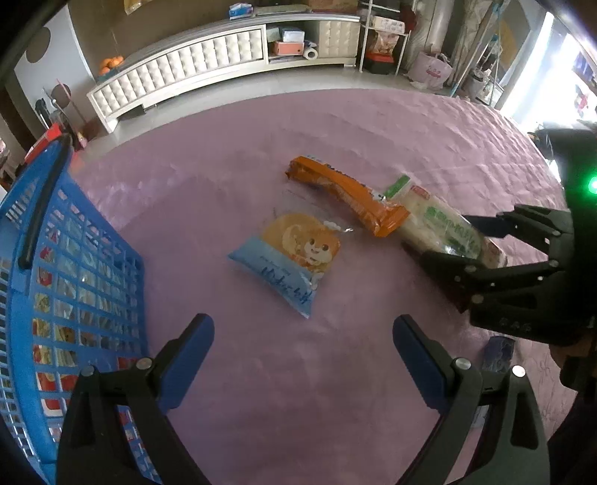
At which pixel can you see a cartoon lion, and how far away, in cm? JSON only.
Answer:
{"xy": [287, 257], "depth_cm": 14.8}

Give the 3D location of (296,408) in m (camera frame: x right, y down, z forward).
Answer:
(-0.004, 0.105, 0.126)

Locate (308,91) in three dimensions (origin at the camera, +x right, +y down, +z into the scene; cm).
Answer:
(1.0, -22.2, 26.6)

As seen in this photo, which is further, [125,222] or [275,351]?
[125,222]

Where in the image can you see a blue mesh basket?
[71, 284]

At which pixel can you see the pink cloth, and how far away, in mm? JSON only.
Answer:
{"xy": [284, 373], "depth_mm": 136}

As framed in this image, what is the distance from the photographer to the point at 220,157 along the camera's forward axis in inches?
8.34

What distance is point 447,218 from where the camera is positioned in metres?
0.163

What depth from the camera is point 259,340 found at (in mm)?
145

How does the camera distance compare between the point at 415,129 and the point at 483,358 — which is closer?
the point at 483,358

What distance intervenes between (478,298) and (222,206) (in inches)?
7.87

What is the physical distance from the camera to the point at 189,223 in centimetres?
18.1

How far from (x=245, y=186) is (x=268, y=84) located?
122.8 centimetres

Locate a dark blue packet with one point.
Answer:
[498,354]

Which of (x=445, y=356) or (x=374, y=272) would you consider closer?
(x=445, y=356)

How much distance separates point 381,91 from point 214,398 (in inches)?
16.55

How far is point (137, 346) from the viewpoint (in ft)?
0.406

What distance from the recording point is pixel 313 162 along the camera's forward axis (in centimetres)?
17.9

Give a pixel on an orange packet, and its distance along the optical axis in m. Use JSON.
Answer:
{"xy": [347, 194], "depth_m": 0.165}

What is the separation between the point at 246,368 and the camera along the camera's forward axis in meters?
0.137

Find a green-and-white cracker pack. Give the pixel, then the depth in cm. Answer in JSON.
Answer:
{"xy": [440, 228], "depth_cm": 16.1}

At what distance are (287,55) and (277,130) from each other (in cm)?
131.5

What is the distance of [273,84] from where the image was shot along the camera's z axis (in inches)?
41.15
